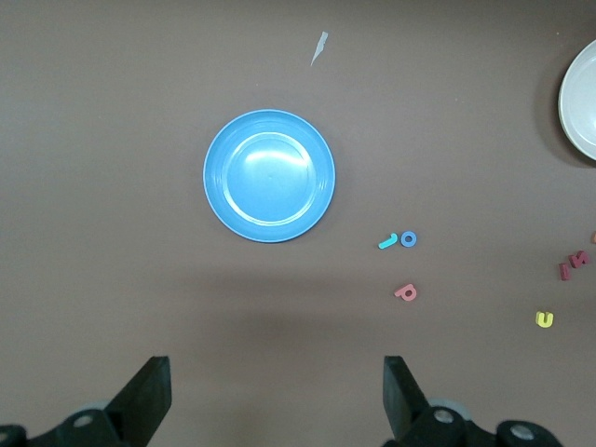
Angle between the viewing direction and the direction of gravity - 4 degrees
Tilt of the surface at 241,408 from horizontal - 0 degrees
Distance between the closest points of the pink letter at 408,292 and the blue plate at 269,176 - 17.1 centimeters
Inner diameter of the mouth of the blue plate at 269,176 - 18.6 centimeters
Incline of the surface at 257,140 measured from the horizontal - 5 degrees
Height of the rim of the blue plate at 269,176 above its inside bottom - 1.7 centimeters
